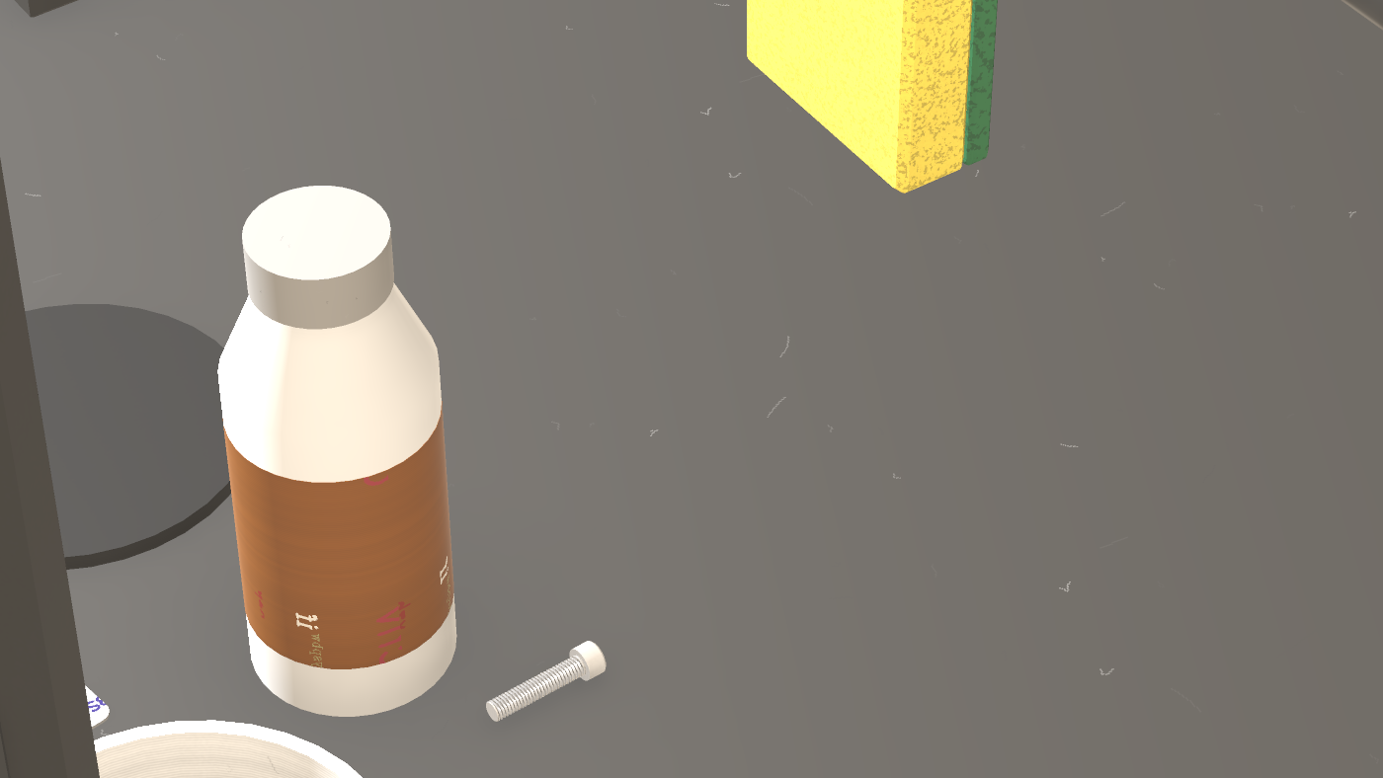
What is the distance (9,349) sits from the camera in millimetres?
465

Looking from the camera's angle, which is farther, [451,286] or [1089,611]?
[451,286]

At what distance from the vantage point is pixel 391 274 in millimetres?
769

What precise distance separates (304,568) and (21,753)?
0.284 m

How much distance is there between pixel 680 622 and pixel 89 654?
132mm

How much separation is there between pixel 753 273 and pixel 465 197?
0.258 feet

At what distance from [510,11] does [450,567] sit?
0.240 metres

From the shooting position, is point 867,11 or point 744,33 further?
point 744,33

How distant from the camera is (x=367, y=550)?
0.794m

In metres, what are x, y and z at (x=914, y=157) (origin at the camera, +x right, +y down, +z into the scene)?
(0.048, -0.050, 0.815)

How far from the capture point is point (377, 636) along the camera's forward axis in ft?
2.661

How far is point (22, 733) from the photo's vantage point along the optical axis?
1.671ft

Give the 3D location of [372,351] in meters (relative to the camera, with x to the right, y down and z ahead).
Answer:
(-0.065, -0.008, 0.769)

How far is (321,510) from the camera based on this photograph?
78.4cm

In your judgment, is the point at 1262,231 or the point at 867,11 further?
the point at 1262,231

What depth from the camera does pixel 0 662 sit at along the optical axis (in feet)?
1.643

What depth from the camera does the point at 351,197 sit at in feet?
2.533
